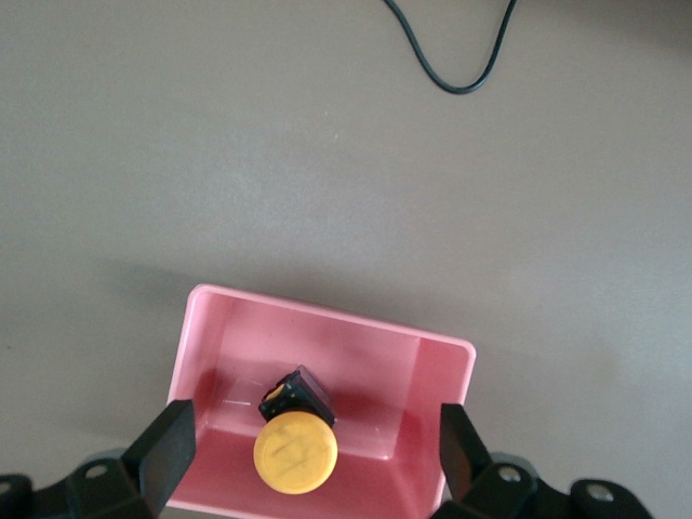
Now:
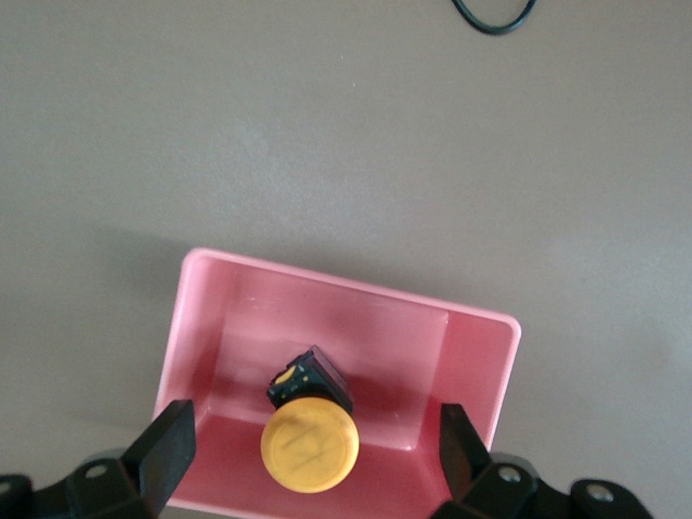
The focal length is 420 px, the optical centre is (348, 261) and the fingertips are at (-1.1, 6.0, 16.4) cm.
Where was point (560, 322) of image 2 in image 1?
[520, 343]
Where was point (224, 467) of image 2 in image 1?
[220, 474]
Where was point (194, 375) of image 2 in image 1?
[195, 393]
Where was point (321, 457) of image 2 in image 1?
[305, 463]
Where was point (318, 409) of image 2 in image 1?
[303, 421]
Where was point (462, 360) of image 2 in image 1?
[430, 379]
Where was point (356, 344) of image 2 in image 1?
[338, 364]
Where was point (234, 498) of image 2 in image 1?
[229, 500]
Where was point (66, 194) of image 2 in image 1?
[81, 231]
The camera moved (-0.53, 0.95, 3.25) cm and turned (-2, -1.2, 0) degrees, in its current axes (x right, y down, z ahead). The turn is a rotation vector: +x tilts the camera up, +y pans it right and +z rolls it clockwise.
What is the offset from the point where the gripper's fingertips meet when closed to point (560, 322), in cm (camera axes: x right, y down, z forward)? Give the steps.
In image 1: (520, 343)
Lens distortion: small
Corrected for the turn = (520, 343) rotated by (2, 1.2, 0) degrees = (529, 329)
Disparity in x = 529 - 560 = -31 px
Pixels from centre = 529 - 348 = 181 px
Depth = (focal length * move right - pixels from centre * move ahead) / disparity = (420 * (-0.53) - 181 * 3.25) / (-31) = (-222.6 - 588.25) / (-31) = -810.85 / (-31) = 26.2 cm
Right of the camera = (x - centre x) * depth / focal length = (560 - 348) * 26.2 / 420 = 13.2 cm
Down from the camera = (y - centre y) * depth / focal length = (322 - 261) * 26.2 / 420 = 3.8 cm
From the fingertips = (right, down, depth) - fingertips = (13.2, 3.8, 26.2) - (-1.1, 6.0, 16.4) = (14.3, -2.2, 9.8) cm
Between the fingers? no
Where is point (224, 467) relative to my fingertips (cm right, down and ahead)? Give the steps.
In image 1: (220, 474)
Lens distortion: small
Corrected for the turn = (220, 474) rotated by (2, 1.2, 0) degrees = (232, 455)
Disparity in y = 455 - 467 = -12 px
Pixels from centre = 455 - 261 = 194 px
Depth = (focal length * move down - pixels from centre * move ahead) / disparity = (420 * 0.95 - 194 * 3.25) / (-12) = (399 - 630.5) / (-12) = -231.5 / (-12) = 19.3 cm
Right of the camera = (x - centre x) * depth / focal length = (224 - 348) * 19.3 / 420 = -5.7 cm
Down from the camera = (y - centre y) * depth / focal length = (467 - 261) * 19.3 / 420 = 9.5 cm
From the fingertips = (right, down, depth) - fingertips = (-5.7, 9.5, 19.3) - (-1.1, 6.0, 16.4) = (-4.6, 3.5, 2.9) cm
Between the fingers? no
